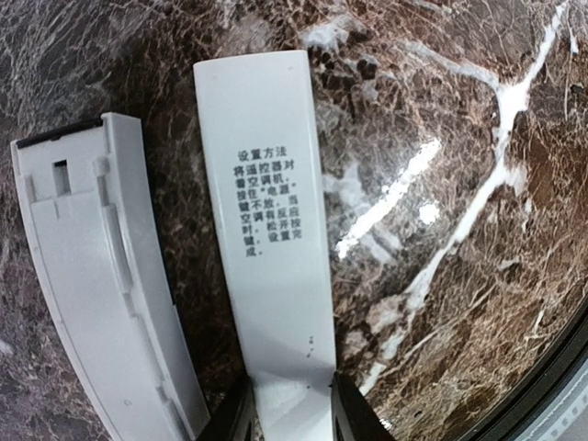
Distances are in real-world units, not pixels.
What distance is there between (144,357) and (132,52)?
0.08 metres

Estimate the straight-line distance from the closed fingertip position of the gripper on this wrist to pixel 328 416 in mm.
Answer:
17

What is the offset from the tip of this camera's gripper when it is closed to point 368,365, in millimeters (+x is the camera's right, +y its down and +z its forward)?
(26, -5, 6)

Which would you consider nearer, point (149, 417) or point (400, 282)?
point (149, 417)

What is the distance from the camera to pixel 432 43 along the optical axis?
7.7cm

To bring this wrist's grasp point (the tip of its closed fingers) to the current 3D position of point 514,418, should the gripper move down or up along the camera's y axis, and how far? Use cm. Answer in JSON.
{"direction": "down", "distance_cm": 5.6}

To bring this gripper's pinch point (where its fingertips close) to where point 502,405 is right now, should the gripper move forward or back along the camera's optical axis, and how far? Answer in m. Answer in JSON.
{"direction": "forward", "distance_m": 0.022}

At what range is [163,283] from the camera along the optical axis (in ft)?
0.25

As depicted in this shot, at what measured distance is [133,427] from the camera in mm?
69

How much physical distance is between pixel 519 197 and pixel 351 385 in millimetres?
85

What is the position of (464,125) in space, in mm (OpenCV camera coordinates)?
(55, -30, 83)

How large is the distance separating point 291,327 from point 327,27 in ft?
0.27

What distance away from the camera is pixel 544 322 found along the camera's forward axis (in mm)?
105

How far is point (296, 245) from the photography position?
0.253 ft

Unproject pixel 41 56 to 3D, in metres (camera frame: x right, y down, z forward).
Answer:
(-0.074, -0.050, 0.067)

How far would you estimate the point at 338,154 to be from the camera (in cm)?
8.2

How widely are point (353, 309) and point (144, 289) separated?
60 mm

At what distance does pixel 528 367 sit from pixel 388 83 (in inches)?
5.76

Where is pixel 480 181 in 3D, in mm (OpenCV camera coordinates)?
(63, -13, 88)

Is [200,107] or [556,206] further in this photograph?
[556,206]

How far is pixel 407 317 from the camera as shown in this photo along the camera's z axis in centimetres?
9.5

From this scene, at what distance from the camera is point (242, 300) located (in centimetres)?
8.0

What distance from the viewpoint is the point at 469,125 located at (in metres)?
0.08
